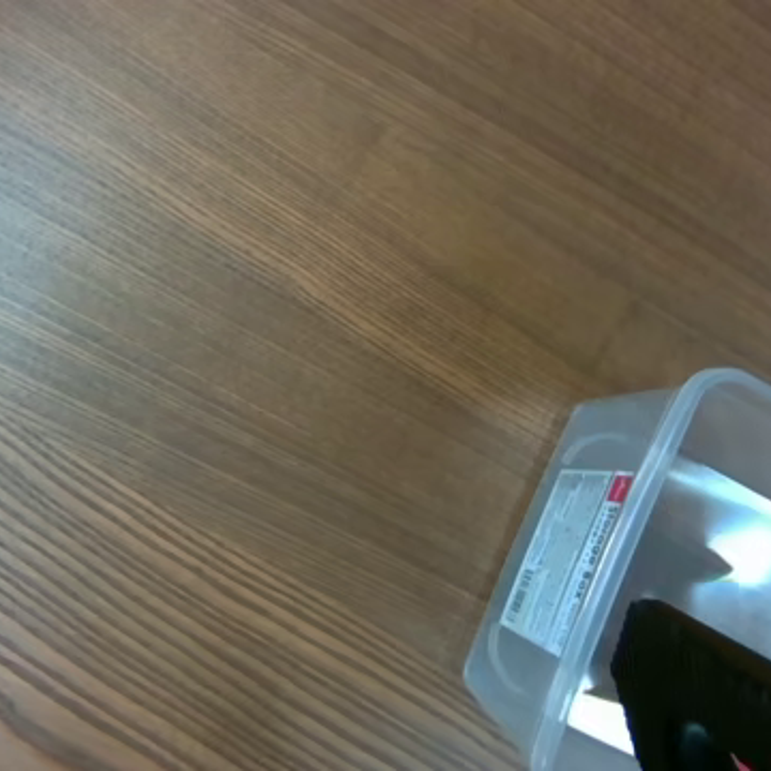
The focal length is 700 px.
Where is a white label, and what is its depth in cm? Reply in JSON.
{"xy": [572, 536], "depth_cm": 30.0}
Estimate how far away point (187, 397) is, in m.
0.333
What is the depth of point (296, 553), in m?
0.338
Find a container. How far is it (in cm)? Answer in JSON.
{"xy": [724, 504], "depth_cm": 37.8}
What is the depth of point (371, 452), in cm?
34.6
